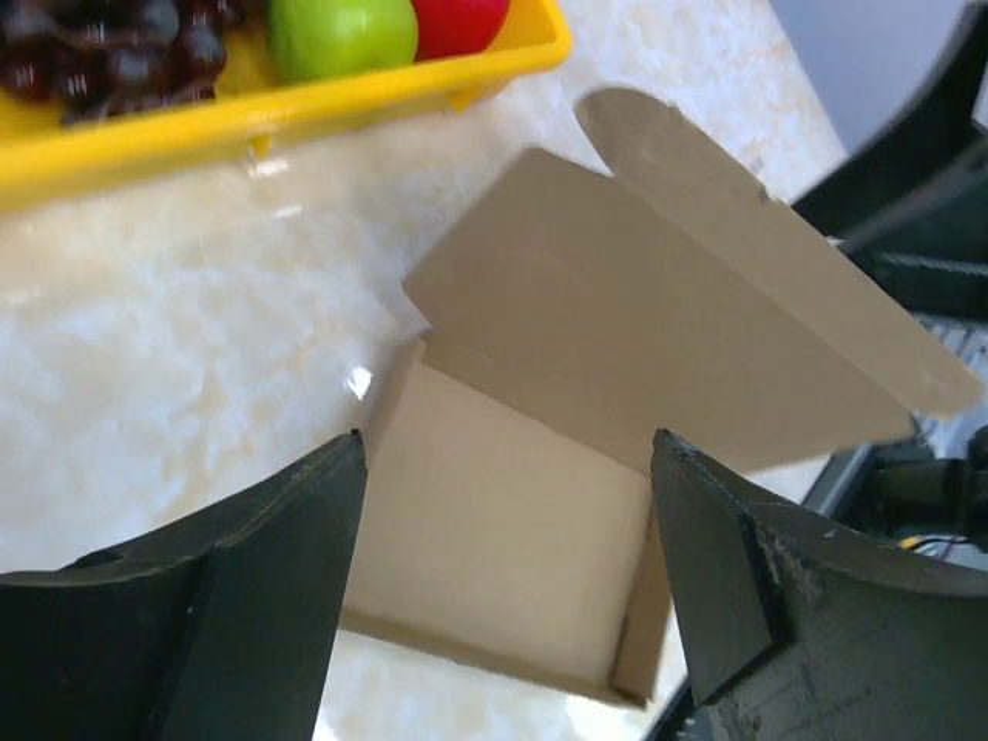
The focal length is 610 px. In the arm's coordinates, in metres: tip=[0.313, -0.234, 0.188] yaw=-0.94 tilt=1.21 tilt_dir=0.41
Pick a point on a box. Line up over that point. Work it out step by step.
Box: pixel (602, 309)
Going straight down, the gripper lands at: (333, 494)
Gap right in the image: about 0.076 m
Gap up in the image: about 0.071 m
Image right, in the arm's axes = (cos(yaw), sin(yaw)) = (cos(-0.94), sin(-0.94)) = (0.590, -0.808)
Image up, in the arm's axes = (-sin(yaw), cos(yaw)) = (0.808, 0.590)
Move = gap right * image right + gap up * image up = 0.076 * (0.590, -0.808) + 0.071 * (0.808, 0.590) = (0.102, -0.020) m
New position = tip + move = (0.313, -0.234) + (0.102, -0.020) = (0.415, -0.254) m
Length of the move = sqrt(0.102^2 + (-0.020)^2) = 0.104 m
Lined up before moving (within 0.02 m)? 0.104 >= 0.02, so no
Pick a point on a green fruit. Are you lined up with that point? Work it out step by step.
Green fruit: pixel (320, 39)
Going straight down, the gripper lands at: (333, 494)
Gap right in the image: about -0.038 m
Gap up in the image: about 0.197 m
Image right, in the arm's axes = (cos(yaw), sin(yaw)) = (cos(-0.94), sin(-0.94)) = (0.590, -0.808)
Image up, in the arm's axes = (-sin(yaw), cos(yaw)) = (0.808, 0.590)
Move = gap right * image right + gap up * image up = -0.038 * (0.590, -0.808) + 0.197 * (0.808, 0.590) = (0.137, 0.147) m
New position = tip + move = (0.313, -0.234) + (0.137, 0.147) = (0.450, -0.087) m
Length of the move = sqrt(0.137^2 + 0.147^2) = 0.201 m
Lined up (within 0.02 m)? 0.201 >= 0.02, so no
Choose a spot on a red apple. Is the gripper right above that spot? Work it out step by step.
Red apple: pixel (454, 27)
Going straight down, the gripper lands at: (333, 494)
Gap right in the image: about 0.030 m
Gap up in the image: about 0.242 m
Image right, in the arm's axes = (cos(yaw), sin(yaw)) = (cos(-0.94), sin(-0.94)) = (0.590, -0.808)
Image up, in the arm's axes = (-sin(yaw), cos(yaw)) = (0.808, 0.590)
Move = gap right * image right + gap up * image up = 0.030 * (0.590, -0.808) + 0.242 * (0.808, 0.590) = (0.213, 0.119) m
New position = tip + move = (0.313, -0.234) + (0.213, 0.119) = (0.526, -0.115) m
Length of the move = sqrt(0.213^2 + 0.119^2) = 0.244 m
Lined up (within 0.02 m)? 0.244 >= 0.02, so no
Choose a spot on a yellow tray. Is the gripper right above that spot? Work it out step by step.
Yellow tray: pixel (50, 161)
Going straight down, the gripper lands at: (333, 494)
Gap right in the image: about -0.123 m
Gap up in the image: about 0.102 m
Image right, in the arm's axes = (cos(yaw), sin(yaw)) = (cos(-0.94), sin(-0.94)) = (0.590, -0.808)
Image up, in the arm's axes = (-sin(yaw), cos(yaw)) = (0.808, 0.590)
Move = gap right * image right + gap up * image up = -0.123 * (0.590, -0.808) + 0.102 * (0.808, 0.590) = (0.010, 0.160) m
New position = tip + move = (0.313, -0.234) + (0.010, 0.160) = (0.323, -0.074) m
Length of the move = sqrt(0.010^2 + 0.160^2) = 0.160 m
Lined up (within 0.02 m)? 0.160 >= 0.02, so no
